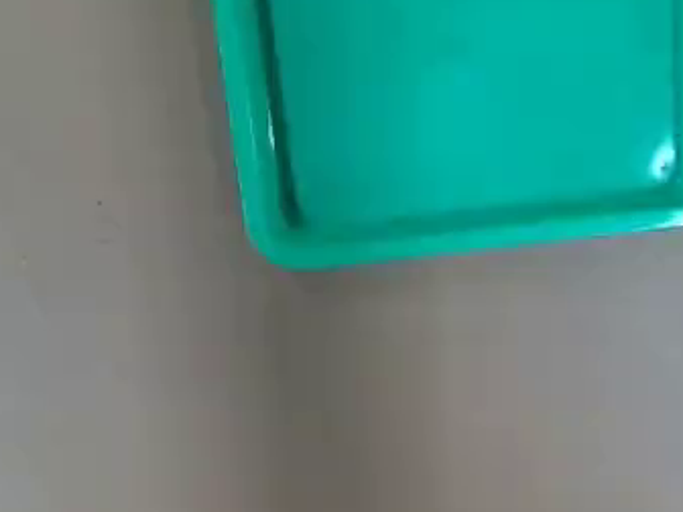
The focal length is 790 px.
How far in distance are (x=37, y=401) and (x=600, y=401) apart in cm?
42.2

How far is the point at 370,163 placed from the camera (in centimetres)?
56.0

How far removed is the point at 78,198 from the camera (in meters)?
0.564

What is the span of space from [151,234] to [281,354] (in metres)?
0.126

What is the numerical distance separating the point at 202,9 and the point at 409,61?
0.469 feet

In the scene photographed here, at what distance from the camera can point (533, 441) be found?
23.02 inches

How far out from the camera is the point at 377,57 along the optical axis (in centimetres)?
55.2

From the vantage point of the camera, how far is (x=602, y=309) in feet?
1.876

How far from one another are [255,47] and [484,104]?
6.28 inches

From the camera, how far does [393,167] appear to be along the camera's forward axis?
0.560m

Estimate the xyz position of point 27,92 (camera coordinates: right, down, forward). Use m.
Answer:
(-0.214, -0.110, 0.555)

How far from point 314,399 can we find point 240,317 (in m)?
0.081

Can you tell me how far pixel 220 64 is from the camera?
55.1 centimetres

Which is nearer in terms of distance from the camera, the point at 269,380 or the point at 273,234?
the point at 273,234

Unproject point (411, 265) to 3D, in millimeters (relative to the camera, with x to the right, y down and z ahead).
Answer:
(51, 7, 569)

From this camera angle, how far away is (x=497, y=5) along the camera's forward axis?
0.547 meters

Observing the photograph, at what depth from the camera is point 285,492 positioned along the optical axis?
591 millimetres

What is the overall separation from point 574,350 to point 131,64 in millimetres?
373

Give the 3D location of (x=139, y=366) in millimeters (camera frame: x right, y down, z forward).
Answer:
(-149, 82, 579)

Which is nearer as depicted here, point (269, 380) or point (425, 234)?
point (425, 234)
